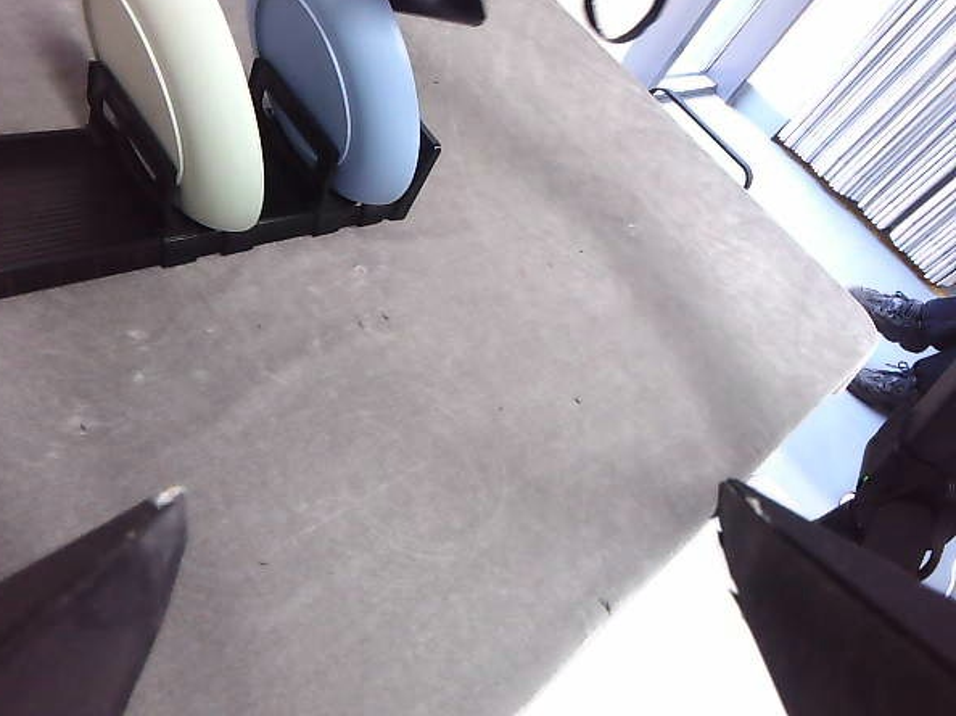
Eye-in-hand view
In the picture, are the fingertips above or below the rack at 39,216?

Below

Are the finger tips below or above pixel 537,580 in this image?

Above

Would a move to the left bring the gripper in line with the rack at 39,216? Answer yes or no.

Yes

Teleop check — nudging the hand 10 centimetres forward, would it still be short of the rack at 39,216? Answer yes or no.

Yes

